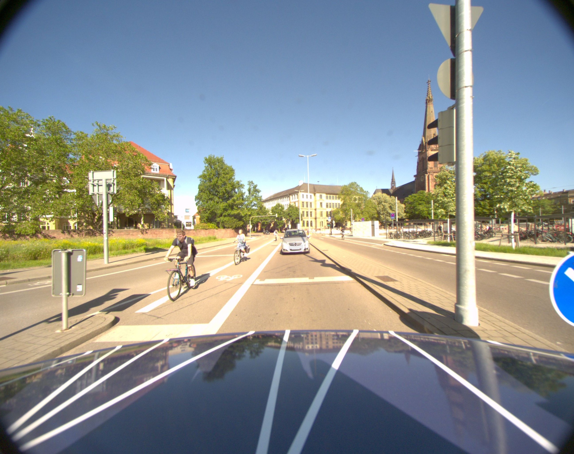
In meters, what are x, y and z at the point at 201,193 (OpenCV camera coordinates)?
(-29.23, -11.88, 67.95)

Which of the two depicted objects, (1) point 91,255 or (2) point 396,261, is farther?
(1) point 91,255

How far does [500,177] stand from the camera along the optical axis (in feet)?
41.2

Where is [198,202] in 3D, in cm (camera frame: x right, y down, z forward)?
(-3277, -984, 7389)

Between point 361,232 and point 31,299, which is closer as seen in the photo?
point 31,299

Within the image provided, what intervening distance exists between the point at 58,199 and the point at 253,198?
34.2 m

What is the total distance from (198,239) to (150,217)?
2535cm

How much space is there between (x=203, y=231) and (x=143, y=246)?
24035 mm

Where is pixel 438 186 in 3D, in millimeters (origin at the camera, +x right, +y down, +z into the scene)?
(45450, -12912, 60802)

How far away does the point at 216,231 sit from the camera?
45.1 m

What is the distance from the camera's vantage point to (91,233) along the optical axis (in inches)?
1253

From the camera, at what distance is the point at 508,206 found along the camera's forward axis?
39.5 feet

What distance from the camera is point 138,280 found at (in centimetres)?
774

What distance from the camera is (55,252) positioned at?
12050 millimetres

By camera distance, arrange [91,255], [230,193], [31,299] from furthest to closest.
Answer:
1. [230,193]
2. [91,255]
3. [31,299]

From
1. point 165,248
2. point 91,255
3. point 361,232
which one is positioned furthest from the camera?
point 361,232

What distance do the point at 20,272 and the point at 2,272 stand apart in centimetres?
52

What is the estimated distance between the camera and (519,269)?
299 inches

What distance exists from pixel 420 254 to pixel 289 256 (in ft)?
26.0

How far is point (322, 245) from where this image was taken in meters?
17.9

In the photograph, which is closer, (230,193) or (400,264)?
(400,264)

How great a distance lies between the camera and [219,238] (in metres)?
37.6

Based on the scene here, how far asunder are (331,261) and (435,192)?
66.0 meters
